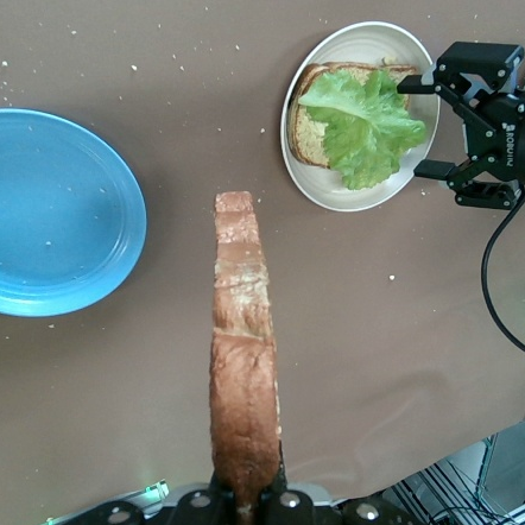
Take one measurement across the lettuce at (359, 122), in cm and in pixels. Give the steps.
True size ≈ 9.9 cm
Edge pixels: (324, 148), (399, 95)
Apparent size = sqrt((399 - 324)^2 + (148 - 95)^2) = 92 px
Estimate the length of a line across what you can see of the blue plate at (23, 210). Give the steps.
True size ≈ 19.3 cm
Edge pixels: (21, 109), (21, 315)
Apparent size = 315 - 109 = 206 px
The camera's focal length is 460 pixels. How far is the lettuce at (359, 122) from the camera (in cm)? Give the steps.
Distance from the camera = focal length * true size / apparent size = 460 * 9.9 / 92 = 49.5 cm
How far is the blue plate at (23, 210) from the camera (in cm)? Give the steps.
Distance from the camera = focal length * true size / apparent size = 460 * 19.3 / 206 = 43.1 cm
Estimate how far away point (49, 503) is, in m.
0.608
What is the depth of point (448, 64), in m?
0.386
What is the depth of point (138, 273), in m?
0.504
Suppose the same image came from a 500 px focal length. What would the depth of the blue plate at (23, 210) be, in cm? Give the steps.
Distance from the camera = focal length * true size / apparent size = 500 * 19.3 / 206 = 46.8 cm
